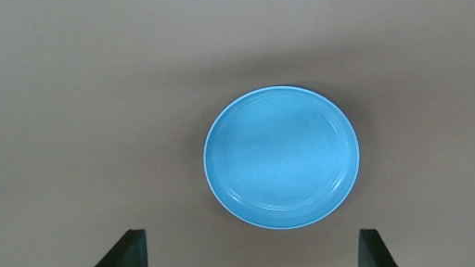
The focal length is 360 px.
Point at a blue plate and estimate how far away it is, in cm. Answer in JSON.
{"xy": [283, 157], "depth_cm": 47.4}
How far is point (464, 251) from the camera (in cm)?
52.5
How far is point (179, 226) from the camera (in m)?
0.50
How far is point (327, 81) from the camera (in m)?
0.46
